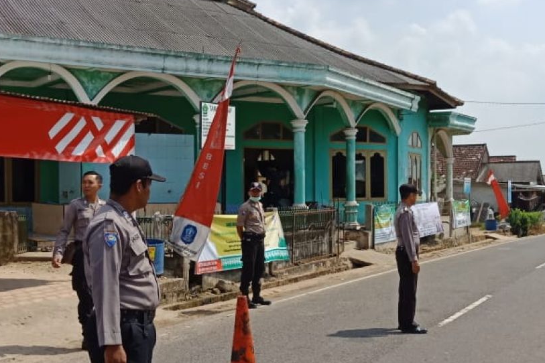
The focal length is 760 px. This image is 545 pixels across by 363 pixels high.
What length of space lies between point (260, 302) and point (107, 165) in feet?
19.6

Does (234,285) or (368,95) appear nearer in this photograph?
(234,285)

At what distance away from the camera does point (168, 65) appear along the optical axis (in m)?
17.2

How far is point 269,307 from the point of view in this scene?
38.3 feet

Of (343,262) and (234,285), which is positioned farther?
(343,262)

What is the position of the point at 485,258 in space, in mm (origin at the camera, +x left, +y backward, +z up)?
(-5822, -20375, -2103)

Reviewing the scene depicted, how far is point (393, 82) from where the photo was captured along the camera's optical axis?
24.4 meters

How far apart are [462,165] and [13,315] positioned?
52.2 meters

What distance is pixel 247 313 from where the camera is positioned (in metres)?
5.41

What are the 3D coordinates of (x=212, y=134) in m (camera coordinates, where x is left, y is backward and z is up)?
(0.84, -10.72, 0.65)

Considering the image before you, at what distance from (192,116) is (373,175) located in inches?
273

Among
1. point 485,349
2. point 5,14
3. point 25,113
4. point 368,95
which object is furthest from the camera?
point 368,95

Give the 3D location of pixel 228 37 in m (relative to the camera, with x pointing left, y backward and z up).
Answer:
(1.19, -20.77, 3.92)

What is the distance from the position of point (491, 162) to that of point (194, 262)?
211 feet

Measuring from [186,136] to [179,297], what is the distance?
23.2 ft

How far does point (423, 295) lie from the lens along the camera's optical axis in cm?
1264

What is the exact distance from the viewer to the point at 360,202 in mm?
24494

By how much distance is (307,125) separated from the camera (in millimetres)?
23574

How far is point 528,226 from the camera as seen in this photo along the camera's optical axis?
3769 centimetres

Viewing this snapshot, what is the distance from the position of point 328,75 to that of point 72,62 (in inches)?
259

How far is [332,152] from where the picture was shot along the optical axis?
2433 cm

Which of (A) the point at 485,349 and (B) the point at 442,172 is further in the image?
(B) the point at 442,172

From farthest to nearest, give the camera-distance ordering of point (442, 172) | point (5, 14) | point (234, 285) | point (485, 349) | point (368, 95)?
point (442, 172) → point (368, 95) → point (5, 14) → point (234, 285) → point (485, 349)
